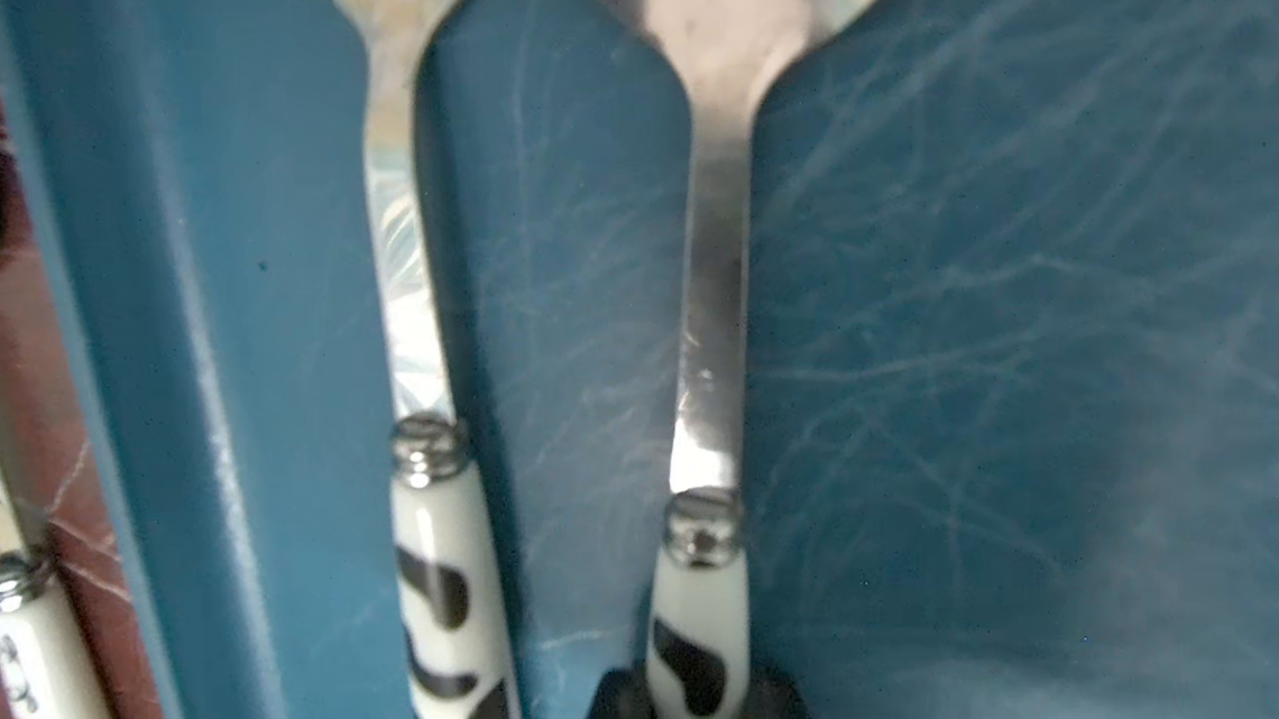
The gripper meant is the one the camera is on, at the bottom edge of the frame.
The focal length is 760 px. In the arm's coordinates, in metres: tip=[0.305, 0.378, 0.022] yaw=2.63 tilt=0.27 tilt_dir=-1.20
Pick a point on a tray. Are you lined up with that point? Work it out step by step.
Tray: pixel (1273, 461)
Spot straight below the gripper: (717, 690)
Offset right in the picture ≈ 0.055 m
Offset up in the picture ≈ 0.039 m
Picture right, in the arm's axes = (cos(yaw), sin(yaw)) = (cos(2.63), sin(2.63)) = (-0.872, 0.490)
Picture up, in the arm's axes = (-sin(yaw), cos(yaw)) = (-0.490, -0.872)
Move = offset right × picture right + offset up × picture up = 0.055 × (-0.872, 0.490) + 0.039 × (-0.490, -0.872) = (-0.067, -0.007) m
New position = tip + move = (0.305, 0.378) + (-0.067, -0.007) = (0.238, 0.371) m
Distance to move = √((-0.067)² + (-0.007)²) = 0.067 m
Lined up (within 0.02 m)? 0.067 ≥ 0.02, so no
